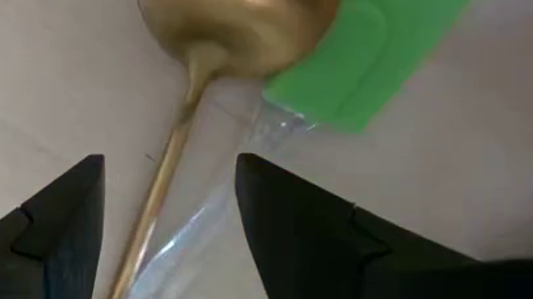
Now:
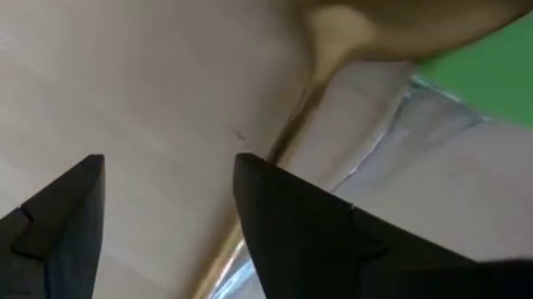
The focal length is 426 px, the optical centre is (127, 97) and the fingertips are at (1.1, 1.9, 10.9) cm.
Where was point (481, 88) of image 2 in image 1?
[309, 98]
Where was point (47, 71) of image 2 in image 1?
out of view
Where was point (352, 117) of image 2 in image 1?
[222, 133]
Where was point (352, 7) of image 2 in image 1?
[212, 41]
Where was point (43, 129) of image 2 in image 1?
out of view
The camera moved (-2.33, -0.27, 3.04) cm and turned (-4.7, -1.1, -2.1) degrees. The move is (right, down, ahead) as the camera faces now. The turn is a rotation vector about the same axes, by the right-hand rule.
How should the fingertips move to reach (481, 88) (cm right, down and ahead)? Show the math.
Same point in image 1: (309, 98)
Lens distortion: small
Corrected for the turn = (309, 98) rotated by (4.7, 1.1, 2.1) degrees = (320, 70)
Shift in x = 320 − 481 = -161 px
Pixels from centre = 320 − 127 = 193 px
Depth = (focal length × move right − pixels from centre × move ahead) / shift = (426 × (-2.33) − 193 × 3.04) / (-161) = (-992.58 − 586.72) / (-161) = -1579.3 / (-161) = 9.8 cm
Right of the camera = (x − centre x) × depth / focal length = (481 − 127) × 9.8 / 426 = 8.1 cm
Down from the camera = (y − centre y) × depth / focal length = (88 − 97) × 9.8 / 426 = -0.2 cm
Offset = (right, down, depth) − fingertips = (8.1, -0.2, 9.8) − (1.1, 1.9, 10.9) = (7.0, -2.1, -1.1) cm
Between the fingers? no
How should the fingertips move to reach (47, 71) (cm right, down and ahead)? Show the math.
Same point in image 1: out of view, so can't triangulate
Depth ≈ 12.9 cm
Right of the camera = (x − centre x) × depth / focal length = (47 − 127) × 12.9 / 426 = -2.4 cm
Down from the camera = (y − centre y) × depth / focal length = (71 − 97) × 12.9 / 426 = -0.8 cm
Offset = (right, down, depth) − fingertips = (-2.4, -0.8, 12.9) − (1.1, 1.9, 10.9) = (-3.5, -2.7, 2.0) cm
Between the fingers? no
